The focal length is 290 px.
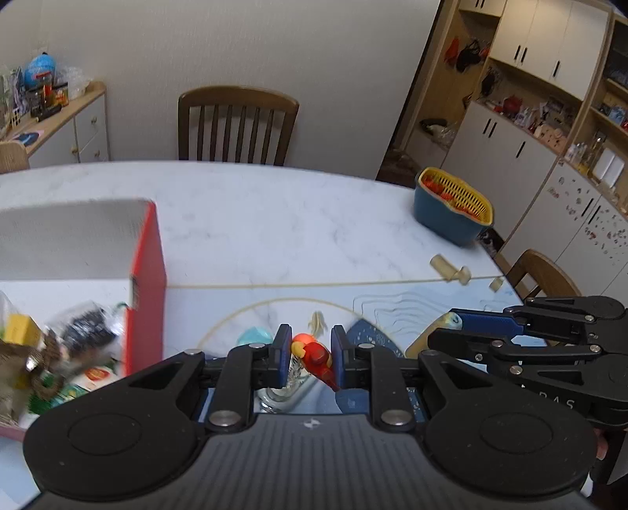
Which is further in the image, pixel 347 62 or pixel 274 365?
pixel 347 62

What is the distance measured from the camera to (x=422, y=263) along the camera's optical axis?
1.493 ft

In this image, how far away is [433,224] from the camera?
0.514 m

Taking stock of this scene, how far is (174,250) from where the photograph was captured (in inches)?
13.77

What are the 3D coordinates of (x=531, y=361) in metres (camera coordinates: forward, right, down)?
(0.111, 0.112, 0.051)

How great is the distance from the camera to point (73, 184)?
15.34 inches

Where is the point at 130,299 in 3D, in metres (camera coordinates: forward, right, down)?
(0.177, -0.126, 0.027)

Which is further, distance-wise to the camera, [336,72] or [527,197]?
[527,197]

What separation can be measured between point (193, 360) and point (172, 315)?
0.740ft

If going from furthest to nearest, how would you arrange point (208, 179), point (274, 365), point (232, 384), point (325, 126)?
point (325, 126)
point (208, 179)
point (274, 365)
point (232, 384)

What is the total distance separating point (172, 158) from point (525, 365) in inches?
51.38

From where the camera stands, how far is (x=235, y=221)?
0.417 metres

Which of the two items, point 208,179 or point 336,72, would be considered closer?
point 208,179

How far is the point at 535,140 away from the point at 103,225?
2.343 m

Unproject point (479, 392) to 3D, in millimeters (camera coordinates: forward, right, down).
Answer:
(61, 43, 34)

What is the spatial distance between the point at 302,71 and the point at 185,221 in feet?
3.024

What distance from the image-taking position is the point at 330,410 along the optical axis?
0.835 feet

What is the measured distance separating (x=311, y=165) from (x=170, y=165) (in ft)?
2.962

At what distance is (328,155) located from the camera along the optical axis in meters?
1.297

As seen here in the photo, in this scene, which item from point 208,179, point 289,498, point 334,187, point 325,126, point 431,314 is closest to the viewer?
point 289,498

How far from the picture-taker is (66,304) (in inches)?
9.69

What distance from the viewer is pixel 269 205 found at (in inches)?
18.34

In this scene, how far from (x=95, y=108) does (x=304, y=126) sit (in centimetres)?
86.1
